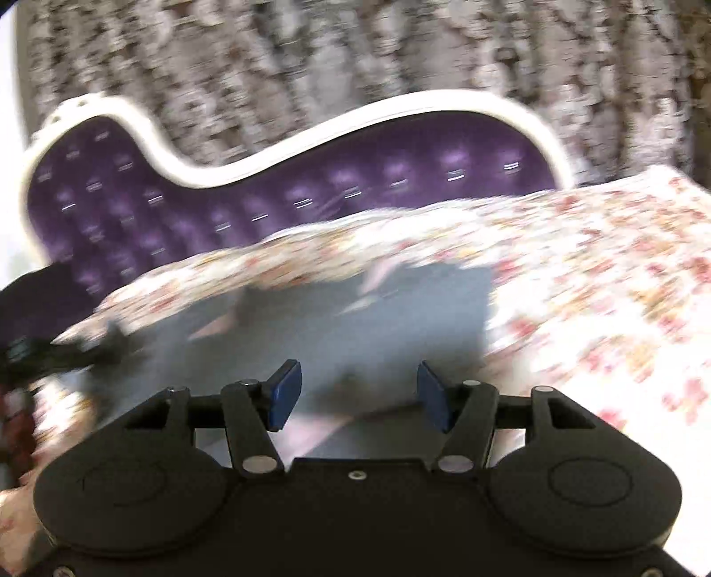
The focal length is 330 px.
Depth-wise, the spot at (x=323, y=308) or the spot at (x=462, y=457): which comes first?
spot at (x=462, y=457)
Depth-wise, the spot at (x=409, y=301) or the spot at (x=414, y=89): which comes first?
spot at (x=409, y=301)
Depth-wise, the spot at (x=623, y=271) or the spot at (x=498, y=137): which comes first?
spot at (x=623, y=271)
Can you tell how far the spot at (x=504, y=405) is from the camera (mm)? Digits only.
84
Please estimate how far the spot at (x=623, y=271) lies from the spot at (x=414, y=89). [mm] Digits only.
457
